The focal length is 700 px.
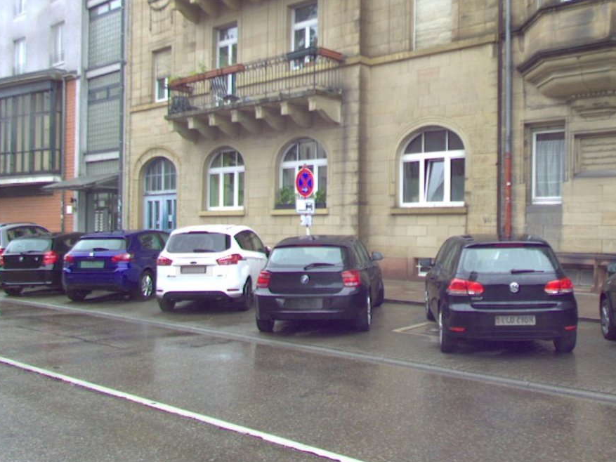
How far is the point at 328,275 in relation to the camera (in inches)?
397

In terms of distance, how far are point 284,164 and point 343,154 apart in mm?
2421

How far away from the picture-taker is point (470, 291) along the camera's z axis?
27.7 ft

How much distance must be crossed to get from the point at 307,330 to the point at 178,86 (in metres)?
12.4

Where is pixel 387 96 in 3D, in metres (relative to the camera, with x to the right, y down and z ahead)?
(1.98, -3.24, 17.22)

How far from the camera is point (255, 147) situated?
20081mm

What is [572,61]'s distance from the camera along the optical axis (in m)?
12.9

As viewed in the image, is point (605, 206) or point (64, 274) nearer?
point (605, 206)

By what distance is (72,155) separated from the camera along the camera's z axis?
28.5 m

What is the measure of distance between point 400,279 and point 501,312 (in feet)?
28.3

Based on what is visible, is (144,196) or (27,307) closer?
(27,307)

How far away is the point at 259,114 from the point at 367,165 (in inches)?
128

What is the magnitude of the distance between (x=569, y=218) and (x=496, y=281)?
6.38 m

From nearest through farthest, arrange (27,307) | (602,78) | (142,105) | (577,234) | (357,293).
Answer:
(357,293) → (602,78) → (577,234) → (27,307) → (142,105)

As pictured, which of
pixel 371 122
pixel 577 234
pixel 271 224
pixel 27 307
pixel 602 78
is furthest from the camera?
pixel 271 224

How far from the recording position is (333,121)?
17.6 meters

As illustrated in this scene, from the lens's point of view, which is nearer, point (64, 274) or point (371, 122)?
point (64, 274)

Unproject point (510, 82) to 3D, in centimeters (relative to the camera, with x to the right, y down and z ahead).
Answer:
(436, -310, 1475)

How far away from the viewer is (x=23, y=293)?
17523 mm

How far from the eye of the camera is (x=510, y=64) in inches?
582

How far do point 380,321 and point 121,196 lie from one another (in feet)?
53.7

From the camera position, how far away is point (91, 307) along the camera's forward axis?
14803mm

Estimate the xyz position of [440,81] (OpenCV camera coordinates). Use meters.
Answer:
(3.10, -3.38, 16.12)
